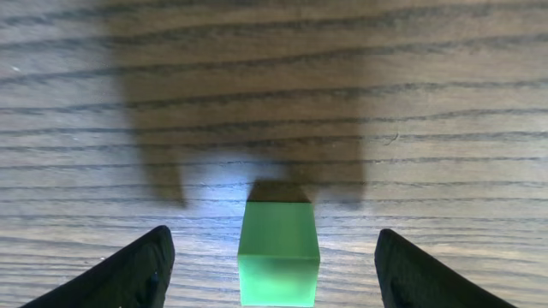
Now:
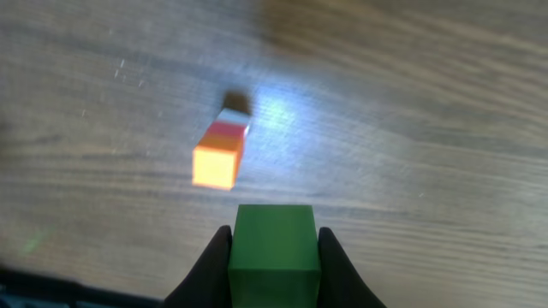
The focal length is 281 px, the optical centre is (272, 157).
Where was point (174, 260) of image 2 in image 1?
out of view
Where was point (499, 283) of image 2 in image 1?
out of view
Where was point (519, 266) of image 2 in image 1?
out of view
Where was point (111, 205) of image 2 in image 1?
out of view
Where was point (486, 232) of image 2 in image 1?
out of view
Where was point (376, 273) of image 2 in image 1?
out of view
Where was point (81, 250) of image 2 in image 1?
out of view
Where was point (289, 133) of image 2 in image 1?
out of view
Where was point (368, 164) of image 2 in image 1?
out of view
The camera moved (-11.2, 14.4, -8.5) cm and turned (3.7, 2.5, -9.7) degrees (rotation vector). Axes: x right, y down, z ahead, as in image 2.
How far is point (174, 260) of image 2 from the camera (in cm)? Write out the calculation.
Same point in image 1: out of view, so can't triangulate
Depth by eye ~ 31.7 cm
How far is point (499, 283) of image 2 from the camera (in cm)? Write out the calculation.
Same point in image 1: out of view, so can't triangulate
Depth by eye ~ 30.8 cm
